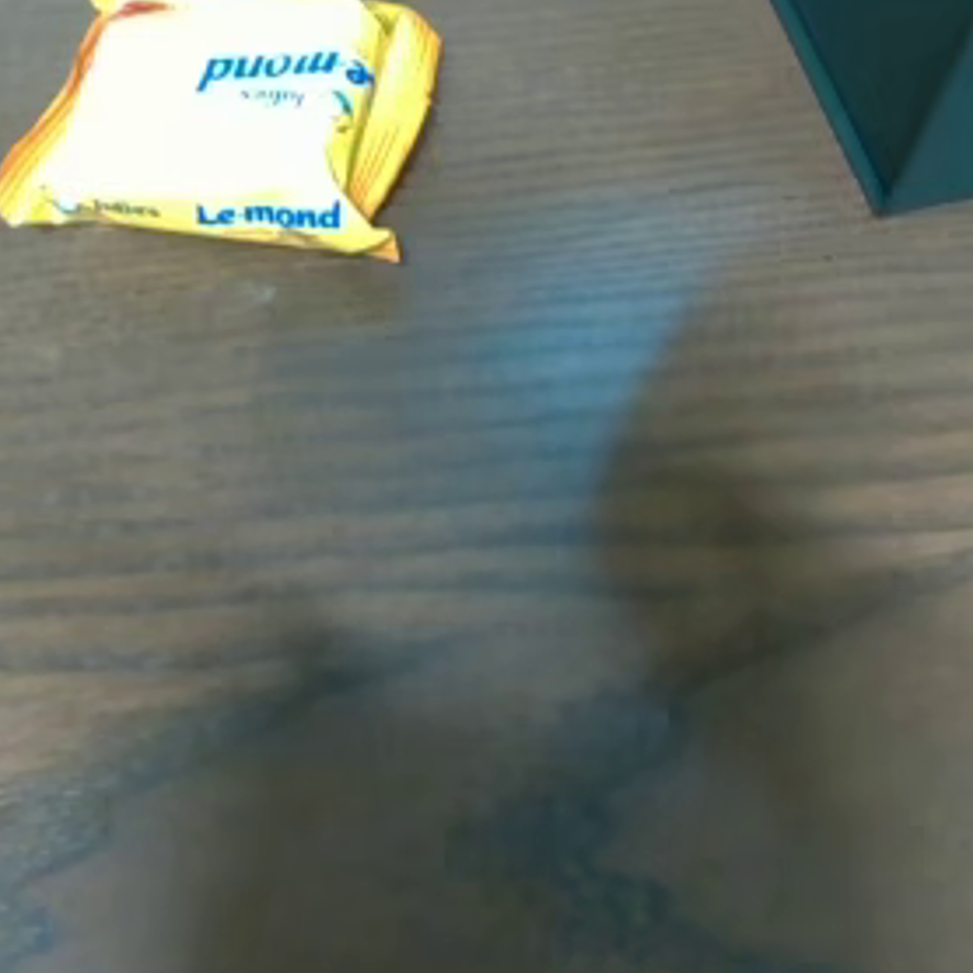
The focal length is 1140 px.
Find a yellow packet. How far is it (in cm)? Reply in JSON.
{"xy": [229, 120], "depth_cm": 21.7}
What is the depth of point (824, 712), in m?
0.18
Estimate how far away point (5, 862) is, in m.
0.17
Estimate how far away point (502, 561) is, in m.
0.20
